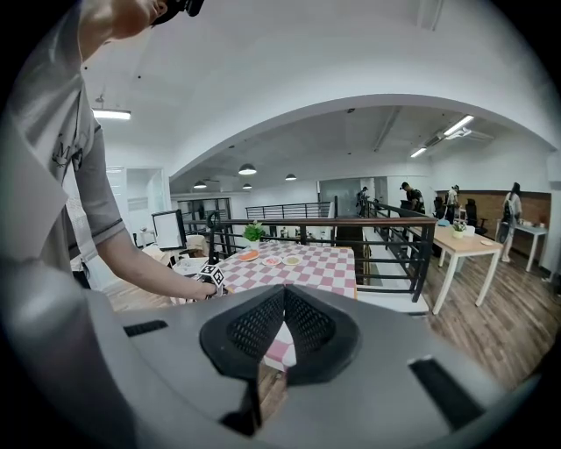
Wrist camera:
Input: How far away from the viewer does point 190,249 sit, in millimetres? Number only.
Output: 1487
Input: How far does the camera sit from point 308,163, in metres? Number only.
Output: 6.24
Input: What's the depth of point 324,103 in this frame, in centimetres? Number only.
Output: 102
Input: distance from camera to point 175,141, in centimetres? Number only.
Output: 243
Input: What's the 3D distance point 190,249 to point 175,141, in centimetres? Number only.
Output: 292
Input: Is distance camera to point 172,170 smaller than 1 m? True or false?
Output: false
